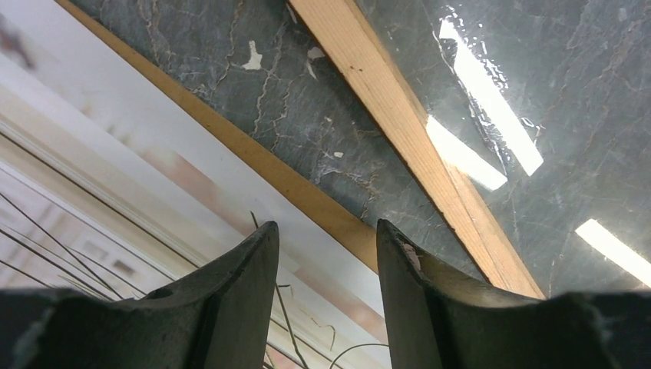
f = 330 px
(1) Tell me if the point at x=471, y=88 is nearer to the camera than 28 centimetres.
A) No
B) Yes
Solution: B) Yes
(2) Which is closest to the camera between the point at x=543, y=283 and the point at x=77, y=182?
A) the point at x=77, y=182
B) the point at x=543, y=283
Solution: A) the point at x=77, y=182
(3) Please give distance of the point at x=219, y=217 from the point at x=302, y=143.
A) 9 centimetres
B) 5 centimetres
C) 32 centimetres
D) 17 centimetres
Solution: B) 5 centimetres
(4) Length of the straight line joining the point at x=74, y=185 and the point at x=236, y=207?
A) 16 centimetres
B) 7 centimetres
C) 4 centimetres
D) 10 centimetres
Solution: B) 7 centimetres
